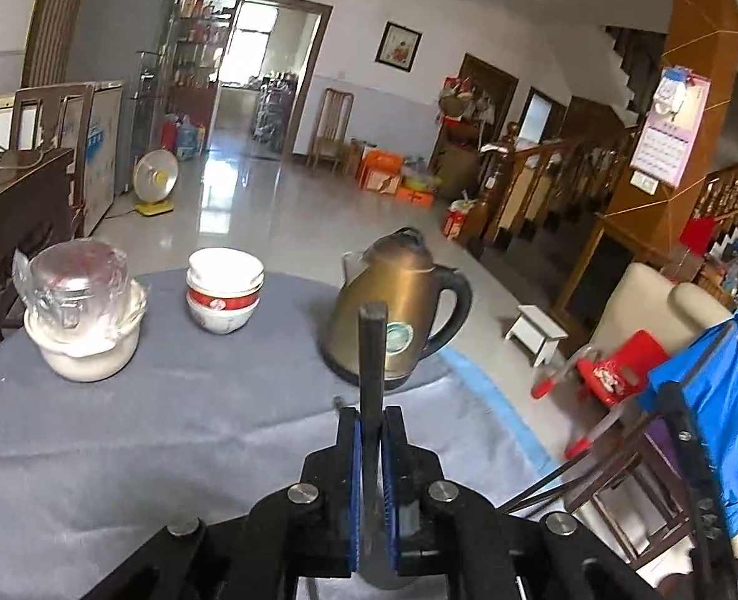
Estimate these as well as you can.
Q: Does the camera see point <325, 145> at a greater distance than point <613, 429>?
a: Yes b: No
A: a: Yes
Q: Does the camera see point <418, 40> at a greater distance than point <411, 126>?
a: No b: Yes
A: a: No
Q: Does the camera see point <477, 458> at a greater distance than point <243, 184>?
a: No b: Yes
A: a: No
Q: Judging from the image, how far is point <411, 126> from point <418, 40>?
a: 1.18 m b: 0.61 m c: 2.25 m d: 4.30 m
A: a: 1.18 m
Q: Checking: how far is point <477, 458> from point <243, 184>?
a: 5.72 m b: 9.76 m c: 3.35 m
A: c: 3.35 m
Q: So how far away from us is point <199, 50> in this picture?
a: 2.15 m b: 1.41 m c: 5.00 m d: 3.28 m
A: d: 3.28 m
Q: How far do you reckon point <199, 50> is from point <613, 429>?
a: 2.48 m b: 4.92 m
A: b: 4.92 m
